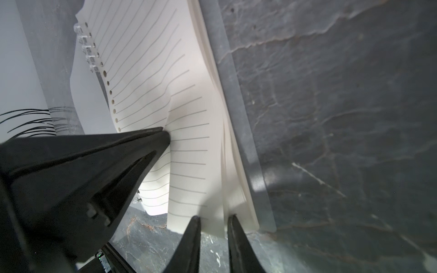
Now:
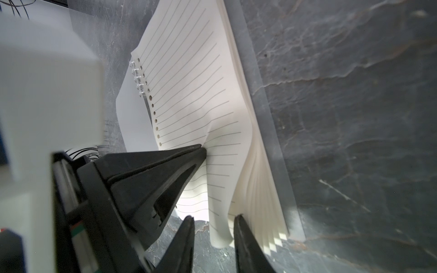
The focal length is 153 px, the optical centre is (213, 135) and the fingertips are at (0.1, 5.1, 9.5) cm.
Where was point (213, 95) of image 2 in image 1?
[171, 64]
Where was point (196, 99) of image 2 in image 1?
[156, 72]
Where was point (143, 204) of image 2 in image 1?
[66, 204]
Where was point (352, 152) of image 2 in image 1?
[330, 128]
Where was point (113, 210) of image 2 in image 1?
[9, 216]
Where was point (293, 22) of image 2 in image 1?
out of view
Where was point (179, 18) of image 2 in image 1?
out of view
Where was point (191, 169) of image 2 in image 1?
[150, 157]
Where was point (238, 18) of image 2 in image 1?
out of view
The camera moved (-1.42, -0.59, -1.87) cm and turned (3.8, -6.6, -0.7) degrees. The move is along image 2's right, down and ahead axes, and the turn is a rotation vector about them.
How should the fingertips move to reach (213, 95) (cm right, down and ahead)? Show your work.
In image 1: (171, 64)
Lens distortion: small
With the camera's turn undone = (171, 64) rotated by (-3.8, 6.6, 0.7) degrees = (191, 77)
Disparity in x = 191 - 213 = -22 px
Pixels from centre = 191 - 213 = -22 px
Depth = (focal length * move right - pixels from centre * move ahead) / disparity = (153 * (-1.42) - (-22) * (-1.87)) / (-22) = (-217.26 - 41.14) / (-22) = -258.4 / (-22) = 11.7 cm
Right of the camera ≈ 0.0 cm
Down from the camera ≈ -2.9 cm
From the fingertips = (right, down, depth) - fingertips = (0.0, -2.9, 11.7) - (0.1, 5.1, 9.5) = (-0.1, -8.0, 2.2) cm
Would the fingertips close on that exact spot? no
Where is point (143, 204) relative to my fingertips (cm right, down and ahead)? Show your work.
In image 1: (66, 204)
Lens distortion: small
With the camera's turn undone = (66, 204) rotated by (-3.8, 6.6, 0.7) degrees = (92, 208)
Disparity in x = 92 - 143 = -51 px
Pixels from centre = 92 - 213 = -121 px
Depth = (focal length * move right - pixels from centre * move ahead) / disparity = (153 * (-1.42) - (-121) * (-1.87)) / (-51) = (-217.26 - 226.27) / (-51) = -443.53 / (-51) = 8.7 cm
Right of the camera ≈ -4.0 cm
Down from the camera ≈ 3.7 cm
From the fingertips = (right, down, depth) - fingertips = (-4.0, 3.7, 8.7) - (0.1, 5.1, 9.5) = (-4.1, -1.4, -0.8) cm
Would the fingertips close on that exact spot? maybe
